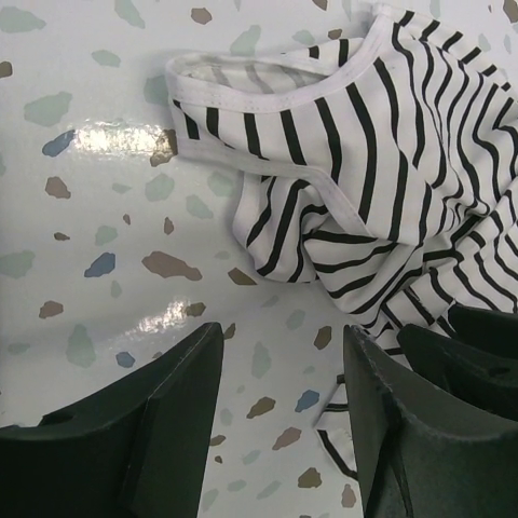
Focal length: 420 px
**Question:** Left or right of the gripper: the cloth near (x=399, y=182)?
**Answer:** Right.

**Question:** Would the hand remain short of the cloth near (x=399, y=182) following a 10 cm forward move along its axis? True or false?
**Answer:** False.

